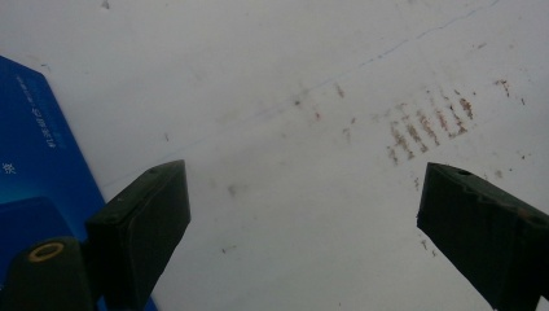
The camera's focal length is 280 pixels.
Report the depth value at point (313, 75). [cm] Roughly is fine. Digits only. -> 20
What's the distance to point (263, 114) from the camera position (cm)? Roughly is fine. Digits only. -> 20
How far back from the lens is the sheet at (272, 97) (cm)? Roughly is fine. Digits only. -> 20
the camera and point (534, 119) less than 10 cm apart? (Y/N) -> N
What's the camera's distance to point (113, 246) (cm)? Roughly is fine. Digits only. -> 6
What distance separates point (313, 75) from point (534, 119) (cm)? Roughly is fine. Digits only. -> 17
